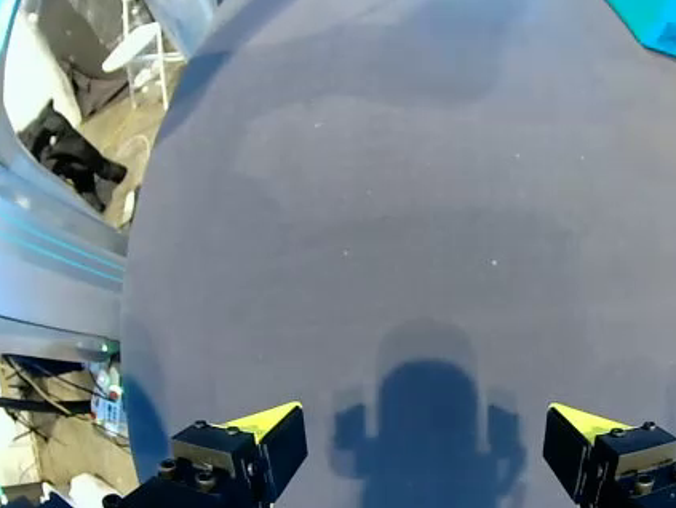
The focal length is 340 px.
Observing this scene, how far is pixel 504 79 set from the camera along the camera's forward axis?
271mm

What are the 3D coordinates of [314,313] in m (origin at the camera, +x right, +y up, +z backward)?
(-0.018, -0.043, -0.246)

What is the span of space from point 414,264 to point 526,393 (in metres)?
0.12

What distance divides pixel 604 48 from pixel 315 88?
350 mm

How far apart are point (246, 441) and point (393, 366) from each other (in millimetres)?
160

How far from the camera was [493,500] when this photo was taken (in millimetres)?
170

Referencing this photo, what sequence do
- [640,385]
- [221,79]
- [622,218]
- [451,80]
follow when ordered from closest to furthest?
[640,385] < [622,218] < [451,80] < [221,79]

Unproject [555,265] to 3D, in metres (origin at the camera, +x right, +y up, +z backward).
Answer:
(0.156, -0.006, -0.208)

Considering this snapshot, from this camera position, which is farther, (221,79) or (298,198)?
(221,79)

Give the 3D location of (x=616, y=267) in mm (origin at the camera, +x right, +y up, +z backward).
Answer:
(209, -6, -193)

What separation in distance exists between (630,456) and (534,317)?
17.6 centimetres

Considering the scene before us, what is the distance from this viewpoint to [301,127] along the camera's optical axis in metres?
0.31

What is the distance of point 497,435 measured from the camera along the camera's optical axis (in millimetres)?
185

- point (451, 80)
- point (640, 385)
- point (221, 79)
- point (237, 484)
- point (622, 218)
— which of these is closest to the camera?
point (237, 484)

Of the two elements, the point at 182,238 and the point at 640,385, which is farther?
the point at 182,238

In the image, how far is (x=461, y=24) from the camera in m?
0.31

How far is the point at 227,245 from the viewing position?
0.937 ft

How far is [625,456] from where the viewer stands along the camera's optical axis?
4.3 centimetres

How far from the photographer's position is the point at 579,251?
0.21 m

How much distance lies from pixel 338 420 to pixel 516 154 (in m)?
0.25

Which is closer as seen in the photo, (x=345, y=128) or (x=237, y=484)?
(x=237, y=484)

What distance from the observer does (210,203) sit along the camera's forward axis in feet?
1.00

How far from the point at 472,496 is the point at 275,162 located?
315 mm
